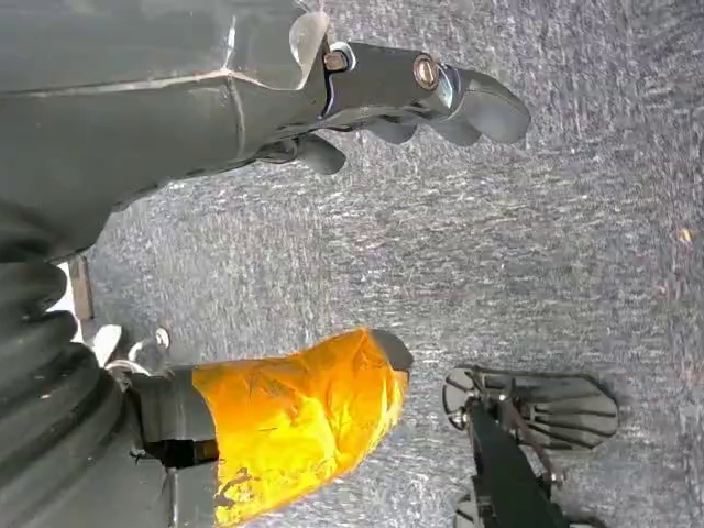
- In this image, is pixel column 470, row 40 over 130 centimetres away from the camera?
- No.
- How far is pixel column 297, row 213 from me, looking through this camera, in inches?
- About 30.5 inches.
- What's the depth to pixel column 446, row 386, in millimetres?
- It's 653 millimetres away.
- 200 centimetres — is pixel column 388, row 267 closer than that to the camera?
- Yes.
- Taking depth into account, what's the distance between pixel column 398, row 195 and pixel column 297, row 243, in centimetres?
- Approximately 20.1 centimetres.
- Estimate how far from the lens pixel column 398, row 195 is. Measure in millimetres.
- 670 millimetres.
